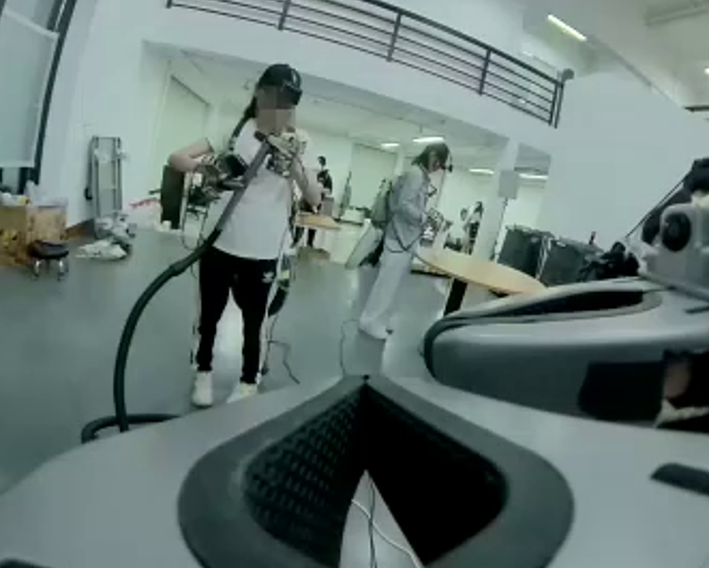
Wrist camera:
> Is the spot at pixel x=101, y=163 nearer to the camera than the spot at pixel x=326, y=71, or the other way round? Answer in a sentence.
Pretty sure it's the spot at pixel x=101, y=163.
> The spot at pixel x=208, y=369 or the spot at pixel x=333, y=251, farther from camera? Answer in a sentence.
It's the spot at pixel x=333, y=251.
> Is the spot at pixel x=386, y=1 nearer the camera than the spot at pixel x=560, y=48, or is it the reverse? Answer in a sentence.
That would be the spot at pixel x=386, y=1.
